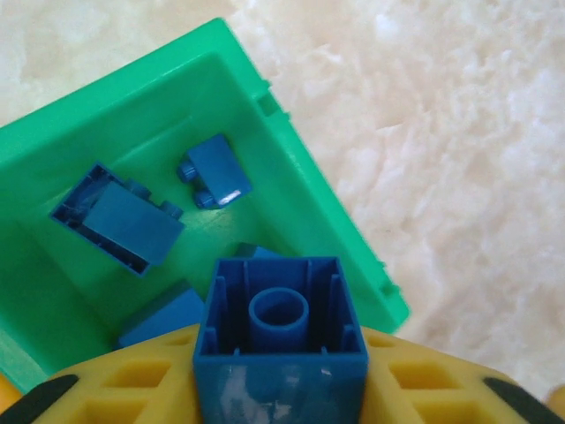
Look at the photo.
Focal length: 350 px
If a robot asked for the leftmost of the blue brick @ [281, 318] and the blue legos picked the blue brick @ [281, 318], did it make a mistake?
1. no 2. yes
2.

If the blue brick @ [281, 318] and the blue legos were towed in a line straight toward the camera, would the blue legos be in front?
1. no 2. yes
1.

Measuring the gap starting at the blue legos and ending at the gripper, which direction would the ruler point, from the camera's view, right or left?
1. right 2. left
1.

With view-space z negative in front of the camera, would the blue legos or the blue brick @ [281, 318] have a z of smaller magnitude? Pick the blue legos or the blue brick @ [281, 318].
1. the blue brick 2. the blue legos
1.

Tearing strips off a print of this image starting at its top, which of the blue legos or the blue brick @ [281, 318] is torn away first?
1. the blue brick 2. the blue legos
2.

